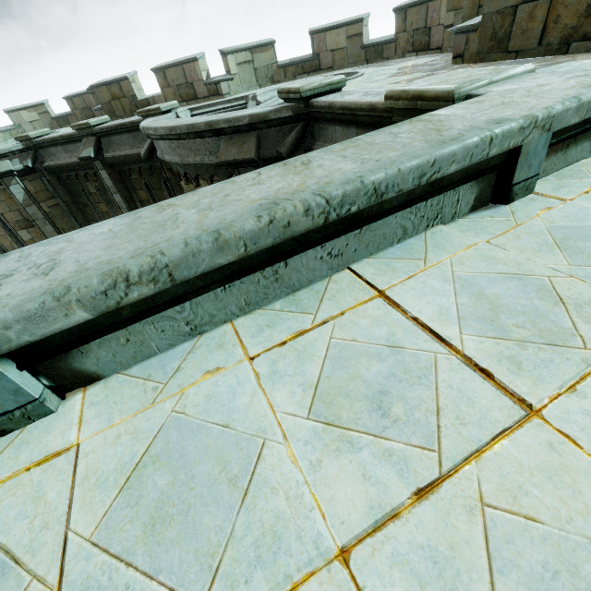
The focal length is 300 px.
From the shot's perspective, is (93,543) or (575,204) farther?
(575,204)

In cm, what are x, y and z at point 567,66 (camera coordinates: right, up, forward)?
(368, 310, 400)

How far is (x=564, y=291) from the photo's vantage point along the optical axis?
1440 mm

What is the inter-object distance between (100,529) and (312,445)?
0.78m

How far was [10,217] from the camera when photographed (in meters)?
12.8

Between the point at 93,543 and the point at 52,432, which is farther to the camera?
the point at 52,432

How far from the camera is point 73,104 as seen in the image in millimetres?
17781

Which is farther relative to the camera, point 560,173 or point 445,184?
point 560,173

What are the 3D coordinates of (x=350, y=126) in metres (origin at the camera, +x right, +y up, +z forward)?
(0.86, 2.65, 4.64)

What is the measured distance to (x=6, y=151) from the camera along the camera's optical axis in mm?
11398

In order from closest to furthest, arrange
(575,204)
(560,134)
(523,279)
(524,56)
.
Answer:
(523,279)
(575,204)
(560,134)
(524,56)

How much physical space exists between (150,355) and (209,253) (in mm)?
716

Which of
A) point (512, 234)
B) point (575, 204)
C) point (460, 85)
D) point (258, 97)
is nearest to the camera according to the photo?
point (512, 234)

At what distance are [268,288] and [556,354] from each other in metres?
1.37

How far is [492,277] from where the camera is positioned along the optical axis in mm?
1607

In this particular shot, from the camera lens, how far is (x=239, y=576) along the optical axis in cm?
85

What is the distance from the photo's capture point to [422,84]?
323cm

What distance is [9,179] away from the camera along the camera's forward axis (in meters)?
11.9

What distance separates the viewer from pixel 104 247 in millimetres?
1479

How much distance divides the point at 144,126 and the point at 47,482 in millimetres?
8485

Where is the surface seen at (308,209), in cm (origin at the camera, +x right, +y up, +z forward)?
(7, 43, 148)

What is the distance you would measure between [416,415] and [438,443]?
0.39 feet

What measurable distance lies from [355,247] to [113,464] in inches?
64.9
